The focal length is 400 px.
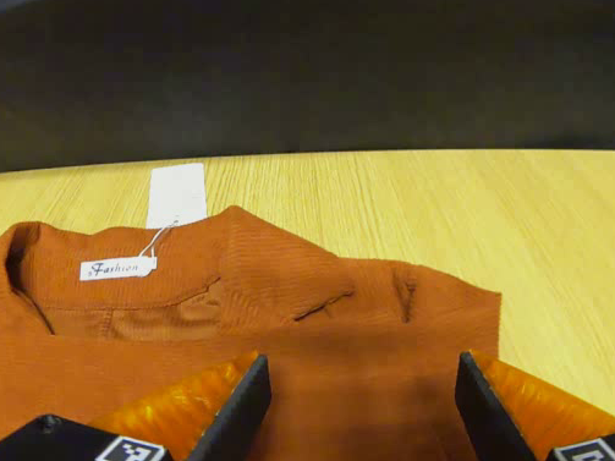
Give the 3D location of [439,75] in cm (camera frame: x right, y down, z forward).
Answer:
(9.6, -13.3, 26.0)

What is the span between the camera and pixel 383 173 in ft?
1.033

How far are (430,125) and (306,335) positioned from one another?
0.220 m

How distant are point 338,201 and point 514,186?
0.156 metres

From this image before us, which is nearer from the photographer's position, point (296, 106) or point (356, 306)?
point (356, 306)

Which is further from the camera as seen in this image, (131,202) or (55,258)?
(131,202)

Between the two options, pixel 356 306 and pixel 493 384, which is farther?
pixel 356 306

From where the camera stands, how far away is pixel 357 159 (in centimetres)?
32.8

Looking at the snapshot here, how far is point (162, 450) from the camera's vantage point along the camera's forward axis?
0.077 m

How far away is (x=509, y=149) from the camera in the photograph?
33.8 centimetres

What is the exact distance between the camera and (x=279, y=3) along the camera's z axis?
20.6cm

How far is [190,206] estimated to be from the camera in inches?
11.47

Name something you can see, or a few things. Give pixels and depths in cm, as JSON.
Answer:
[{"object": "tabletop", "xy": [451, 212], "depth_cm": 28.1}, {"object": "garment", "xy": [346, 412], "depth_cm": 16.5}]

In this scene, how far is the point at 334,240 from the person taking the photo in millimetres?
266

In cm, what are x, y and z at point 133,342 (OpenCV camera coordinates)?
(-10.1, 7.2, 19.9)

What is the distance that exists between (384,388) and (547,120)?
0.995ft

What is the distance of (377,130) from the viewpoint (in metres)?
0.306

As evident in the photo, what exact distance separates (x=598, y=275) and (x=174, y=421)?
0.284 m
